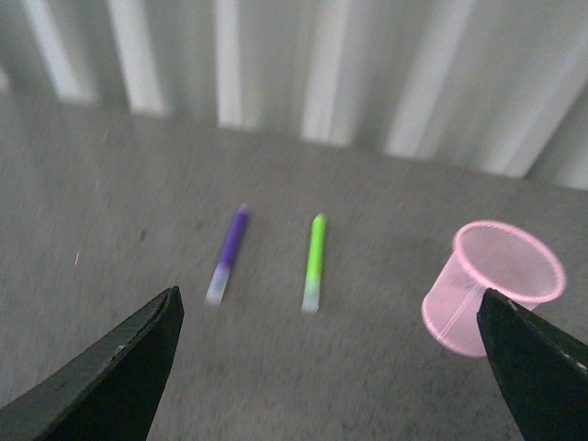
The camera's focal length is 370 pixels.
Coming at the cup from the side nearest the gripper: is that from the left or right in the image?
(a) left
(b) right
(a) left

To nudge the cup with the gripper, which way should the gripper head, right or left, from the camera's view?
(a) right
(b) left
(a) right

